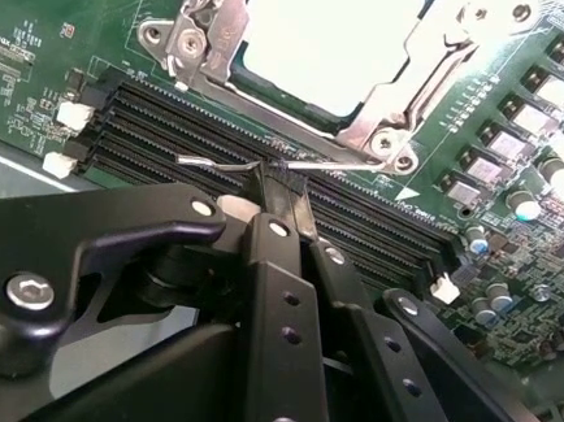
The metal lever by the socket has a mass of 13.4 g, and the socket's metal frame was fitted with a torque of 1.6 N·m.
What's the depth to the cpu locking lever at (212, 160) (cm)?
18.2
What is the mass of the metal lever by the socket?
The metal lever has a mass of 13.4 g.
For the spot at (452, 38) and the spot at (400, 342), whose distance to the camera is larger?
spot at (452, 38)
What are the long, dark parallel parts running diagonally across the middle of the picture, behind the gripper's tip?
They are memory module slots.
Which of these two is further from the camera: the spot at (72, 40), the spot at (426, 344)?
spot at (72, 40)
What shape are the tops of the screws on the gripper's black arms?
The tops of the screws are round.
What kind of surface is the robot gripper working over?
A green circuit board
